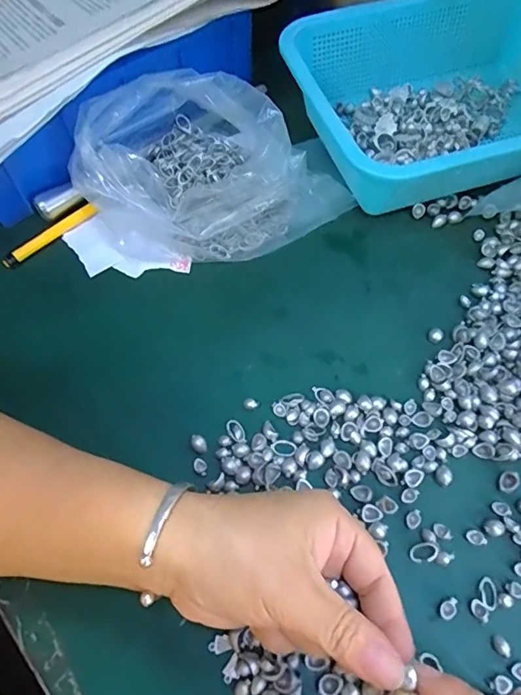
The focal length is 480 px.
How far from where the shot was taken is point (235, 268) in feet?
1.232

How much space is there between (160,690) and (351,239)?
12.70 inches

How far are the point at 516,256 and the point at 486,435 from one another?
0.150 meters

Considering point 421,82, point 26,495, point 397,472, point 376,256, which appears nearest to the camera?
point 26,495

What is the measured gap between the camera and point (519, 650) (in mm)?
253

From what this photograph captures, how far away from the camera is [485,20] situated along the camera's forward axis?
0.445 metres

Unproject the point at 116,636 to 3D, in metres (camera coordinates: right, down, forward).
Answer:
(-0.077, 0.154, 0.257)

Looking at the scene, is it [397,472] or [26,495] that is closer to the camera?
[26,495]

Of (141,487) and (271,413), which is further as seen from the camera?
(271,413)

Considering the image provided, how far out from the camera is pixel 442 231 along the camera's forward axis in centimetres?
38.7

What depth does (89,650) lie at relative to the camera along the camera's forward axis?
256 millimetres

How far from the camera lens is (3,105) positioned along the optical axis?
0.307 metres

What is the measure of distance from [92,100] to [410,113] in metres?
0.274

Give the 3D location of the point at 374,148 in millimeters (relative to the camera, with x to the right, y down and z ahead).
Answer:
(98, -172, 415)

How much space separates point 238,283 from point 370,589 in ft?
0.753

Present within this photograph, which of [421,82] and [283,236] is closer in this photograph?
[283,236]

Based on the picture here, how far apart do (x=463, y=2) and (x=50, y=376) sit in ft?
1.560

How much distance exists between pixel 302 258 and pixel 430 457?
176 mm

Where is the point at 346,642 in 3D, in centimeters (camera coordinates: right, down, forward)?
(3.5, 11.9, 19.4)

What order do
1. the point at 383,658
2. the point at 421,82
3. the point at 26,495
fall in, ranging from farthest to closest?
1. the point at 421,82
2. the point at 26,495
3. the point at 383,658

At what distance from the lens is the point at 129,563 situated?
21.8 centimetres

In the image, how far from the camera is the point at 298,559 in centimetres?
20.2

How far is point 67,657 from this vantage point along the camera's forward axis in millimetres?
255
